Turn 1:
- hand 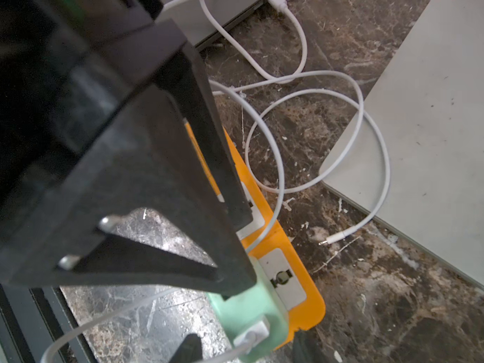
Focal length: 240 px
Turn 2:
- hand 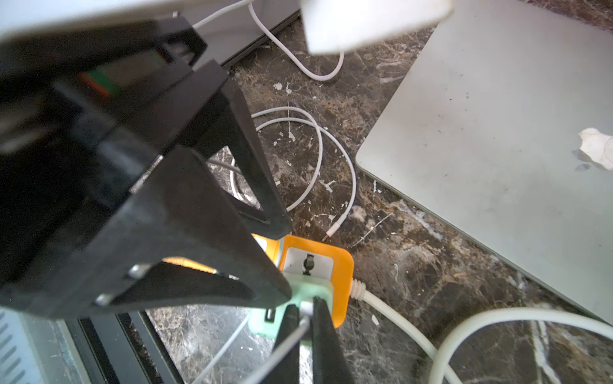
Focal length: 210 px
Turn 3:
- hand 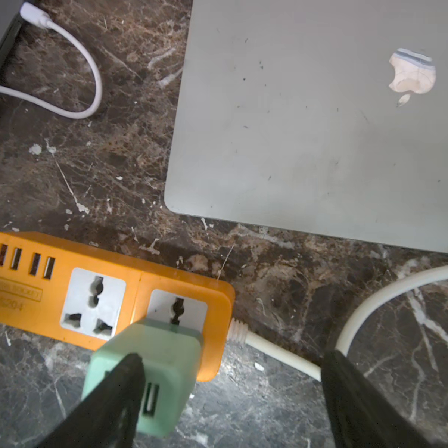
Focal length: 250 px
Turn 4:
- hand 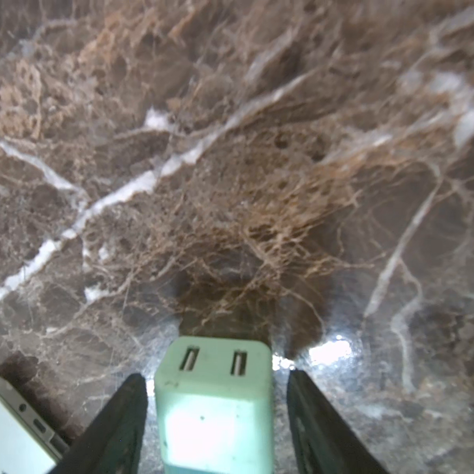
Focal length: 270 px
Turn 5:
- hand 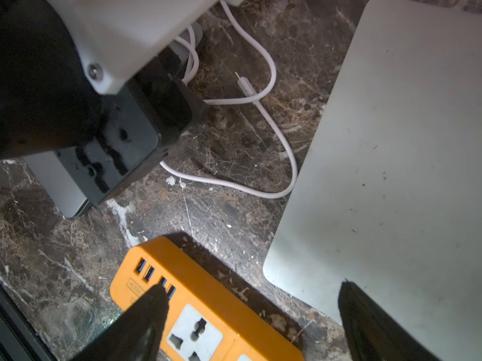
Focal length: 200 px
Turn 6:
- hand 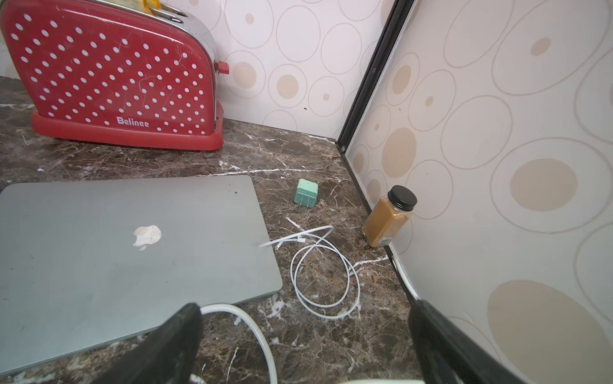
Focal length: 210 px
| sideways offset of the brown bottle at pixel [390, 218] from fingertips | Right by 132 millimetres. |
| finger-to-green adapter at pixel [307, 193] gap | 307 millimetres. |
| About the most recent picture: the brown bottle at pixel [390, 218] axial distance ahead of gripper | 225 millimetres. |
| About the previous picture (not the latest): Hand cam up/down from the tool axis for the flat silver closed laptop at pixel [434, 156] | Up. |
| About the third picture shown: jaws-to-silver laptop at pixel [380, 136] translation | Right by 94 millimetres, up by 62 millimetres, forward by 106 millimetres. |
